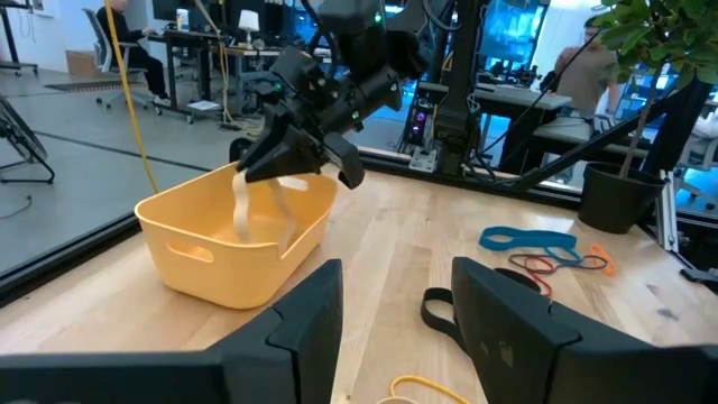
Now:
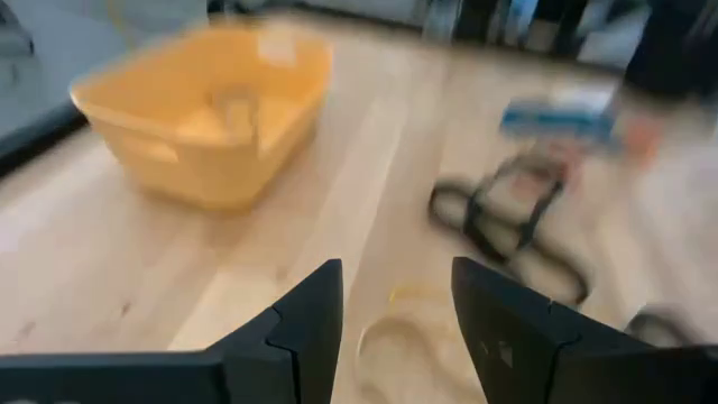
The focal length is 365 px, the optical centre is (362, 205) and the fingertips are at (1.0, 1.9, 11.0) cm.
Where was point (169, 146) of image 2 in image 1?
[208, 248]
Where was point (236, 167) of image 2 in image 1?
[261, 266]
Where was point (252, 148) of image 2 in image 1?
[277, 250]
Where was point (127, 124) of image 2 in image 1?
[179, 230]
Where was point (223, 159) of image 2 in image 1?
[252, 259]
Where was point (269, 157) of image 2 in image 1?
[287, 261]
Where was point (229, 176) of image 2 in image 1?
[254, 274]
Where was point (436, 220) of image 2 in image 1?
[429, 324]
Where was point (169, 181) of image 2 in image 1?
[200, 279]
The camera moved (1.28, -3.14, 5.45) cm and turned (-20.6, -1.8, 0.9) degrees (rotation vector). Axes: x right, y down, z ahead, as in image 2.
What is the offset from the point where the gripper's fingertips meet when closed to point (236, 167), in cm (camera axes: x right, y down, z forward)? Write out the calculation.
Match in image 1: (261, 266)
Lens distortion: small
Without the rotation = (261, 266) rotated by (20.6, 1.8, -0.9) degrees = (273, 135)
Disparity in x = 273 − 236 = 37 px
Pixels from centre = 273 − 362 = -89 px
Depth = (focal length × move right − pixels from centre × move ahead) / disparity = (365 × 1.28 − (-89) × 5.45) / 37 = (467.2 − (-485.05)) / 37 = 952.25 / 37 = 25.7 cm
Right of the camera = (x − centre x) × depth / focal length = (236 − 362) × 25.7 / 365 = -8.9 cm
Down from the camera = (y − centre y) × depth / focal length = (167 − 205) × 25.7 / 365 = -2.7 cm
Offset = (right, down, depth) − fingertips = (-8.9, -2.7, 25.7) − (1.0, 1.9, 11.0) = (-9.9, -4.6, 14.7) cm
Would closing now pinch that exact spot? no
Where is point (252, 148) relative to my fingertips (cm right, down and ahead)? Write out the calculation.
Match in image 1: (277, 250)
Lens distortion: small
Without the rotation = (277, 250) rotated by (20.6, 1.8, -0.9) degrees = (287, 118)
Disparity in x = 287 − 252 = 35 px
Pixels from centre = 287 − 362 = -75 px
Depth = (focal length × move right − pixels from centre × move ahead) / disparity = (365 × 1.28 − (-75) × 5.45) / 35 = (467.2 − (-408.75)) / 35 = 875.95 / 35 = 25.0 cm
Right of the camera = (x − centre x) × depth / focal length = (252 − 362) × 25.0 / 365 = -7.5 cm
Down from the camera = (y − centre y) × depth / focal length = (148 − 205) × 25.0 / 365 = -3.9 cm
Offset = (right, down, depth) − fingertips = (-7.5, -3.9, 25.0) − (1.0, 1.9, 11.0) = (-8.5, -5.8, 14.0) cm
Would closing now pinch that exact spot? no
